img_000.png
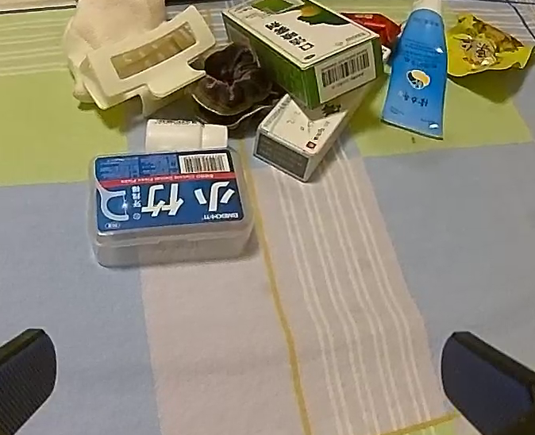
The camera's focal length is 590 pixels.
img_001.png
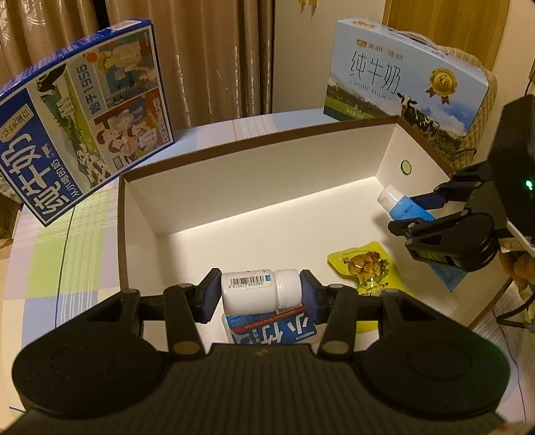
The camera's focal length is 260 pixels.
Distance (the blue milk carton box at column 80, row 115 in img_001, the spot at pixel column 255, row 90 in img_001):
109.4 centimetres
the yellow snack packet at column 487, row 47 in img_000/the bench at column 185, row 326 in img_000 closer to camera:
the bench
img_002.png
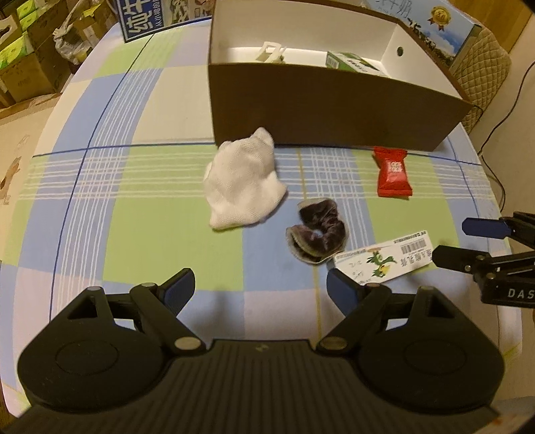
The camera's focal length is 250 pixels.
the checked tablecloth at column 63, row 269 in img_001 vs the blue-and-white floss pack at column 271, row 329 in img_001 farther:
the checked tablecloth
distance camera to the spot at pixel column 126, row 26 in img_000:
36.7 centimetres
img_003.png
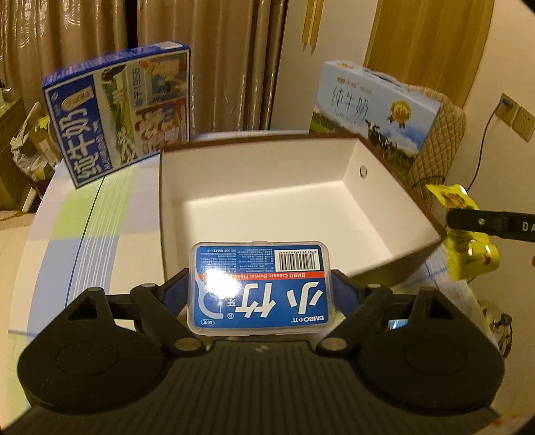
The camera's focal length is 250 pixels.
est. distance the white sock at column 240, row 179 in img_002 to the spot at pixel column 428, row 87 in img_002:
35.0 centimetres
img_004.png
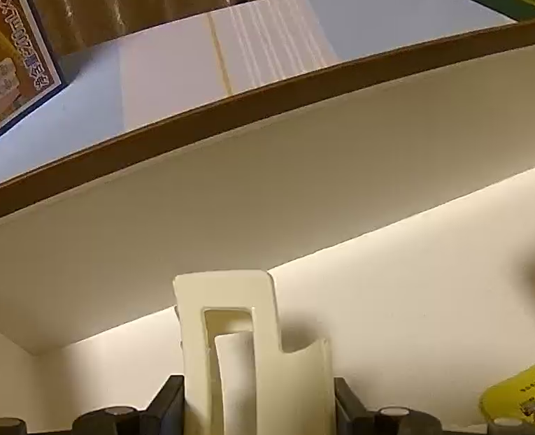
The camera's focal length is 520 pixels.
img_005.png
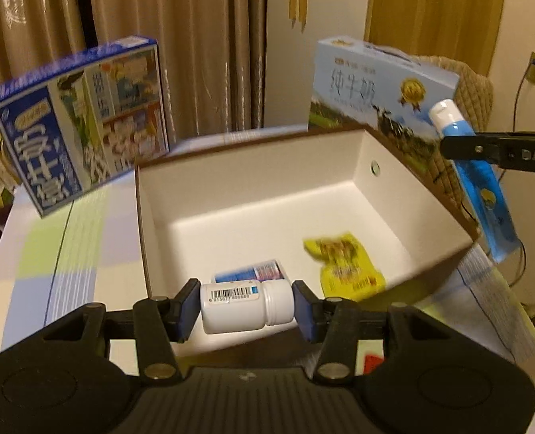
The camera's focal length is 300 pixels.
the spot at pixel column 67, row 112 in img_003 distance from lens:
29.5 centimetres
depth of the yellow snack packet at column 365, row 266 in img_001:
27.0 centimetres
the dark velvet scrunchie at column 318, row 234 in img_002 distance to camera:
22.2 centimetres
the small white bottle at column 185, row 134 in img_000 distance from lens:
33.7 centimetres
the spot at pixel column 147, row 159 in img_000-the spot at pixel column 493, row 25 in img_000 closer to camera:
the spot at pixel column 147, row 159 in img_000
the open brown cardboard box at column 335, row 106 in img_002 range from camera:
23.9 centimetres
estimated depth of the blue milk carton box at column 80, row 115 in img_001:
25.4 centimetres
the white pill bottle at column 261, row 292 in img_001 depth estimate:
13.1 centimetres
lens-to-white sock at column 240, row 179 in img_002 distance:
23.3 centimetres
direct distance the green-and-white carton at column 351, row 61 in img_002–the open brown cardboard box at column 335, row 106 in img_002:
17.0 centimetres
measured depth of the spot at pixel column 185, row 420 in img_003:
3.4 centimetres
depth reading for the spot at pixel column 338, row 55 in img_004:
34.1 centimetres
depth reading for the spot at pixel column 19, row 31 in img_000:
40.2 centimetres
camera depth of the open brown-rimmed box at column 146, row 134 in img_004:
15.5 centimetres
